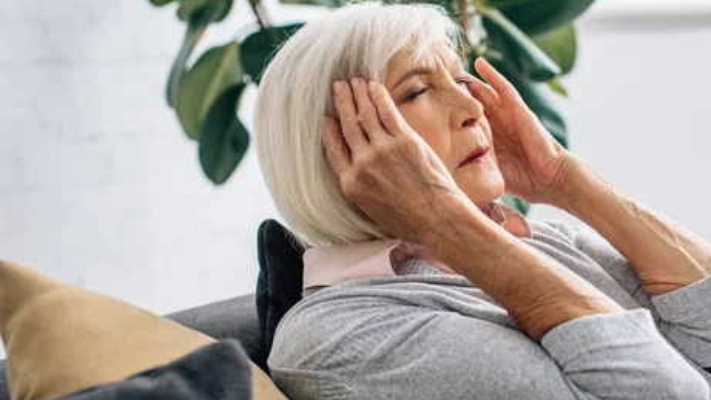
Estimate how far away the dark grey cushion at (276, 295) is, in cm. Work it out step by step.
Edges: (273, 219), (268, 354)
Actual size ≈ 17.6 cm
Apparent size = √((273 − 268)² + (354 − 219)²) = 135 px
Focal length ≈ 1110 px
Depth = focal length × actual size ÷ apparent size = 1110 × 17.6 ÷ 135 = 144.7 cm
